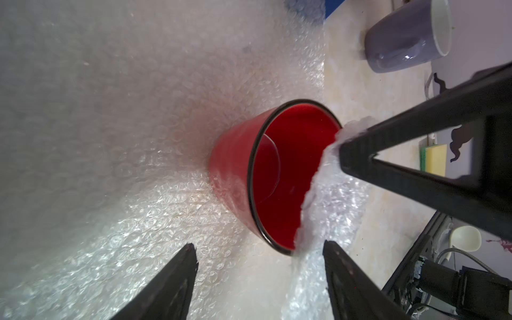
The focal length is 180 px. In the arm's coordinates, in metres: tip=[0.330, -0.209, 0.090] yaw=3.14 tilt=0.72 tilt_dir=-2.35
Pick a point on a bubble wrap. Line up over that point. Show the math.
Bubble wrap: pixel (336, 196)
Going straight down, the gripper lands at: (211, 217)
Error right in the picture ≈ 0.043 m
Error up in the picture ≈ 0.029 m
Picture right, in the arm's axes = (cos(yaw), sin(yaw)) = (cos(3.14), sin(3.14)) = (-1.000, 0.002)
Picture up, in the arm's axes = (-sin(yaw), cos(yaw)) = (-0.002, -1.000)
Move = error right × picture right + error up × picture up = 0.043 × (-1.000, 0.002) + 0.029 × (-0.002, -1.000) = (-0.043, -0.029) m
New position = tip + move = (0.330, -0.209) + (-0.043, -0.029) = (0.287, -0.238) m
Length of the move = √((-0.043)² + (-0.029)²) = 0.052 m
Lined up already (within 0.02 m)? 0.052 ≥ 0.02, so no
